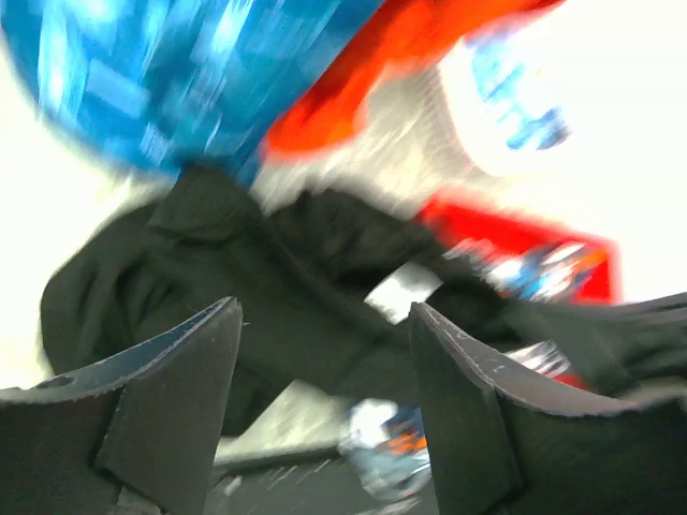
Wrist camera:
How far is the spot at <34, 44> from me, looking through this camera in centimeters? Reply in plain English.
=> The scene depth at the spot at <34, 44> is 31 centimeters.
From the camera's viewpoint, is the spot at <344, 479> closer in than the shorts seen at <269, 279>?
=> no
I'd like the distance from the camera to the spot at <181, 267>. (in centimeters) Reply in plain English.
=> Looking through the camera, the spot at <181, 267> is about 32 centimeters away.
